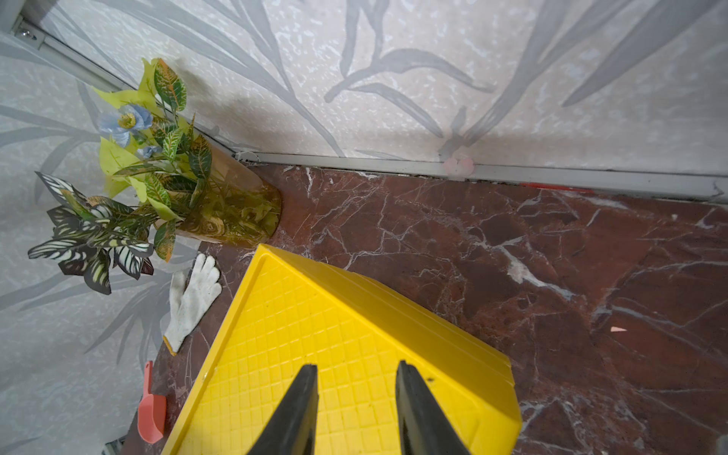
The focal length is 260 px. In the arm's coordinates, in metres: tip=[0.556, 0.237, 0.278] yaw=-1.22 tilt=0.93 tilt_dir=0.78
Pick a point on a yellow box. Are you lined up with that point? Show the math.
Yellow box: at (309, 311)
Where the gripper would land if it went straight down: (397, 363)
Error right in the image: about -0.057 m
Error up in the image: about 0.024 m
Image right, in the arm's axes = (cos(yaw), sin(yaw)) = (cos(-1.22), sin(-1.22)) = (0.344, -0.939)
Image up, in the arm's axes = (-sin(yaw), cos(yaw)) = (0.939, 0.344)
Move = error right * image right + error up * image up = -0.057 * (0.344, -0.939) + 0.024 * (0.939, 0.344) = (0.003, 0.062) m
Goal = tip + move = (0.556, 0.237) + (0.003, 0.062) = (0.559, 0.299) m
Distance to move = sqrt(0.003^2 + 0.062^2) = 0.062 m
Lined up (within 0.02 m)? 0.062 >= 0.02, so no
